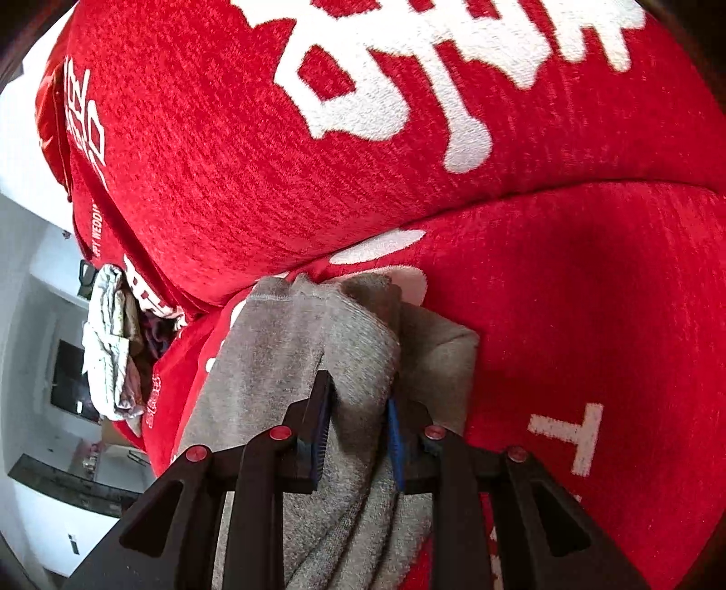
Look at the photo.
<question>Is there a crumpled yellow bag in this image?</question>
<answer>No.</answer>
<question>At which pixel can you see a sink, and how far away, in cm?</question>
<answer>I can't spot any sink.</answer>
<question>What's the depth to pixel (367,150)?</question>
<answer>12.6 centimetres from the camera.</answer>
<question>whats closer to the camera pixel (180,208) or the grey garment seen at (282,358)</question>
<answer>The grey garment seen at (282,358) is closer.</answer>
